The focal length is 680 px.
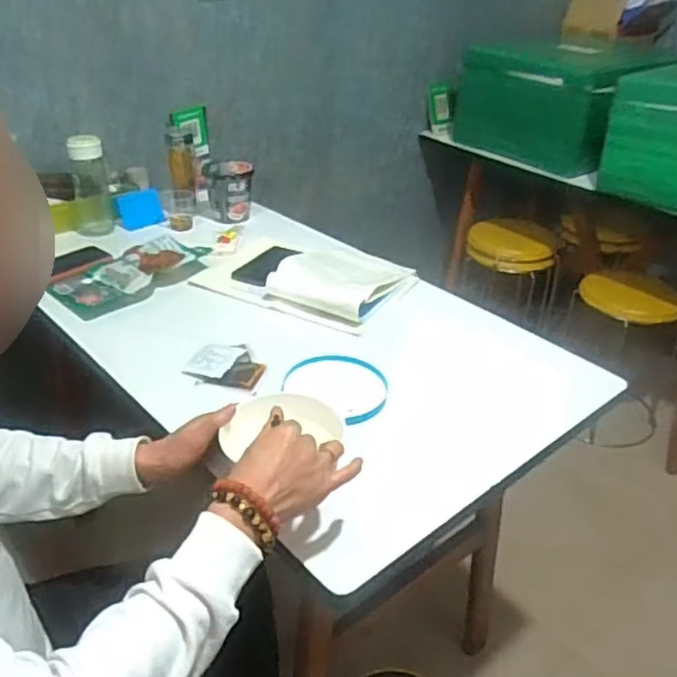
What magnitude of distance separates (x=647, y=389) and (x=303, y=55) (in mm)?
1454

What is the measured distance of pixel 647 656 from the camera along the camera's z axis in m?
1.417

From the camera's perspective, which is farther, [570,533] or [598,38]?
[598,38]

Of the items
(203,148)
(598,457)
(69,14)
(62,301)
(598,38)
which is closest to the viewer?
(62,301)

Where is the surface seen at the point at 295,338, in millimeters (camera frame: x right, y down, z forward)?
(-69, 1, 1087)

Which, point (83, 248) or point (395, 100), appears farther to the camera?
point (395, 100)

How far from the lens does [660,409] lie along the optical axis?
7.049 ft

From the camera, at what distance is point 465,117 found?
2.150m

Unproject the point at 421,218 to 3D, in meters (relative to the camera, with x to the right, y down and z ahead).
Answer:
(0.299, -0.431, 2.424)

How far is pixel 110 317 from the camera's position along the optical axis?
1157 mm

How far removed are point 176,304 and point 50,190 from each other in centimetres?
59.2

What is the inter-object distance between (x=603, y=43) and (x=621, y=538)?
166.6 cm

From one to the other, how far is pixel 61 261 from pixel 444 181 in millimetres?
1380

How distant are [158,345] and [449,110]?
1.521 meters

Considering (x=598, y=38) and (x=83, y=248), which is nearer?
(x=83, y=248)

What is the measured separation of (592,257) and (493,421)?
5.413 ft

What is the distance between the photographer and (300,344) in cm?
107.4

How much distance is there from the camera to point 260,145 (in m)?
1.885

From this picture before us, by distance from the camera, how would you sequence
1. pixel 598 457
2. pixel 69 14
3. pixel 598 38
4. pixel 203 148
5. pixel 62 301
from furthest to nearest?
pixel 598 38, pixel 598 457, pixel 203 148, pixel 69 14, pixel 62 301

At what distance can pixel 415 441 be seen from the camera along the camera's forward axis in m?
0.907

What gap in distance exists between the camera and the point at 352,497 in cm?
81.4

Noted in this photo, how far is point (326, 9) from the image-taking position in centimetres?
178.9

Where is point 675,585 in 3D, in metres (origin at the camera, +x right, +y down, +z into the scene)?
(0.792, 0.579, 1.586)
